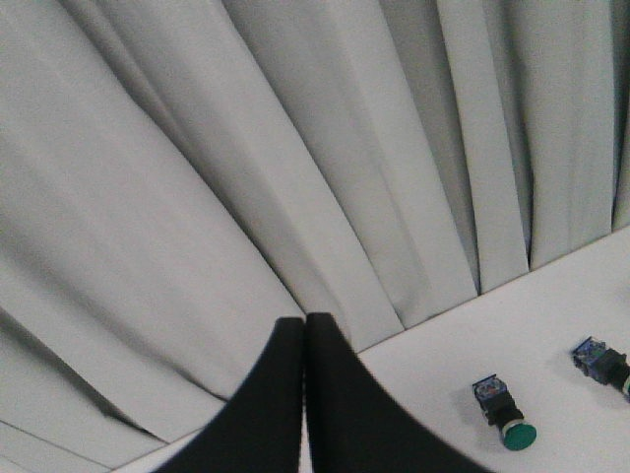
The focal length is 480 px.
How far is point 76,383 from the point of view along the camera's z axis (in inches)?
23.11

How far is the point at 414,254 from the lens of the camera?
607mm

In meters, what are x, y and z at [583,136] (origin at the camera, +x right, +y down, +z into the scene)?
(0.304, -0.089, 0.553)

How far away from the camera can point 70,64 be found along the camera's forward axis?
1.171ft

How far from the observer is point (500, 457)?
0.535m

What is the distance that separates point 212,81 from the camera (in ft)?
1.310

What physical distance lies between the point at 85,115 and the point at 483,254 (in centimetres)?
49.7

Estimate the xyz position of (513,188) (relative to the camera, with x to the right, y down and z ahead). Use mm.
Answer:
(233, -31, 571)

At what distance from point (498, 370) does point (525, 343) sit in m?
0.050

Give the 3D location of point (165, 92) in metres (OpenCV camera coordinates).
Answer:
(-0.130, -0.107, 0.422)

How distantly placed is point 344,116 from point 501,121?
0.172 metres

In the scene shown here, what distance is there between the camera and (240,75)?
40.1 cm

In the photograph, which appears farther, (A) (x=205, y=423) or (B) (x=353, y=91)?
(A) (x=205, y=423)

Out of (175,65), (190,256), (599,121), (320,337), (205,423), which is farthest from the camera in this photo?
(205,423)

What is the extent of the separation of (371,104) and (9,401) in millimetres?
536

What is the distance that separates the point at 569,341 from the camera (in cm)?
60.1

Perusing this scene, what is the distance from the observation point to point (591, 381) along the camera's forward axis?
0.554 meters

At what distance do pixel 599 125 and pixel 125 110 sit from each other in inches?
19.84

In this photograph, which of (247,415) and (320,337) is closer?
(247,415)

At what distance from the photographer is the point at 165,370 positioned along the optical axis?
610 millimetres

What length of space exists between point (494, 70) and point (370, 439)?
1.619 feet

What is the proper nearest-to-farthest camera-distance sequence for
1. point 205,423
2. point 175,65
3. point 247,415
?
1. point 247,415
2. point 175,65
3. point 205,423

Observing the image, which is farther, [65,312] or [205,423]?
[205,423]
